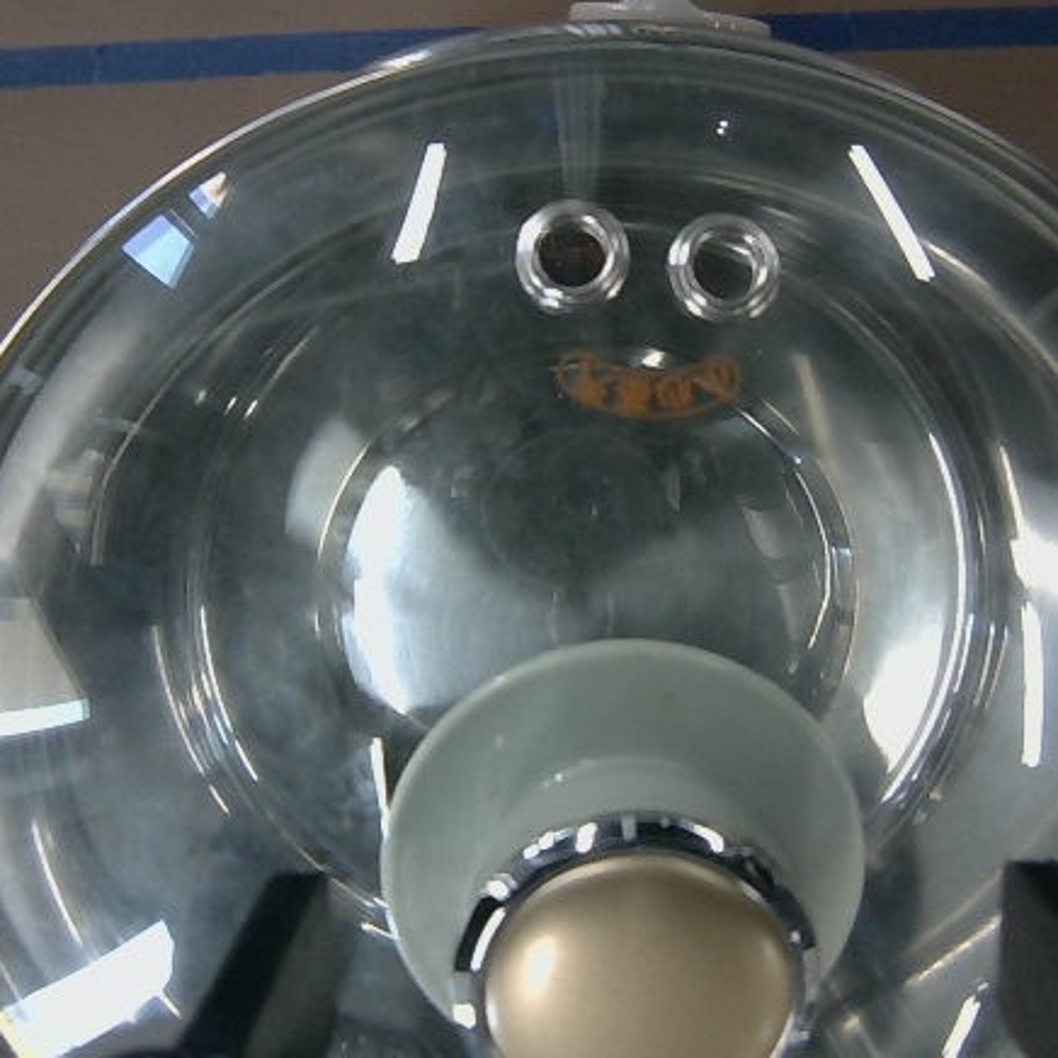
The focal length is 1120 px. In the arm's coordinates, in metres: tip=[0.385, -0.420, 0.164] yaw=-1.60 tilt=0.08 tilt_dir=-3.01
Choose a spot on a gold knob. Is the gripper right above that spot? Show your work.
Gold knob: at (641, 954)
Going straight down, the gripper lands at: (658, 889)
Offset right in the image ≈ -0.005 m
Offset up in the image ≈ 0.009 m, ignoring height (the point only appears below the landing spot because of the viewpoint)
Image right, in the arm's axes = (cos(yaw), sin(yaw)) = (cos(-1.60), sin(-1.60)) = (-0.029, -1.000)
Image up, in the arm's axes = (-sin(yaw), cos(yaw)) = (1.000, -0.029)
Move = offset right × image right + offset up × image up = -0.005 × (-0.029, -1.000) + 0.009 × (1.000, -0.029) = (0.009, 0.005) m
New position = tip + move = (0.385, -0.420) + (0.009, 0.005) = (0.394, -0.415) m
Length of the move = √(0.009² + 0.005²) = 0.010 m
Lined up (within 0.02 m)? 0.010 < 0.02, so yes
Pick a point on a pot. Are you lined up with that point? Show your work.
Pot: at (612, 425)
Going straight down, the gripper lands at: (658, 889)
Offset right in the image ≈ -0.003 m
Offset up in the image ≈ 0.055 m
Image right, in the arm's axes = (cos(yaw), sin(yaw)) = (cos(-1.60), sin(-1.60)) = (-0.029, -1.000)
Image up, in the arm's axes = (-sin(yaw), cos(yaw)) = (1.000, -0.029)
Move = offset right × image right + offset up × image up = -0.003 × (-0.029, -1.000) + 0.055 × (1.000, -0.029) = (0.055, 0.001) m
New position = tip + move = (0.385, -0.420) + (0.055, 0.001) = (0.440, -0.419) m
Length of the move = √(0.055² + 0.001²) = 0.055 m
Lined up (within 0.02 m)? 0.055 ≥ 0.02, so no
